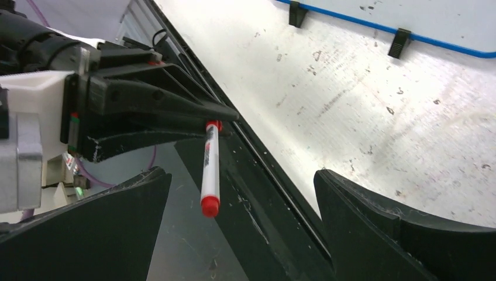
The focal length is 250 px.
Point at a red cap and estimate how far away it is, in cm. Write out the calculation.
Pixel: (210, 203)
Edge pixels: (210, 195), (210, 217)
Apparent span = 217 - 195 = 22 px
Physical span: about 1.2 cm
Distance from the camera = focal length * physical span / apparent span = 250 * 1.2 / 22 = 13.6 cm
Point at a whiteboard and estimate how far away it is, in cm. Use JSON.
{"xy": [450, 23], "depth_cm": 23.4}
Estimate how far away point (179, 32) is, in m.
0.526
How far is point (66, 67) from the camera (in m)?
0.182
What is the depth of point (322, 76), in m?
0.348
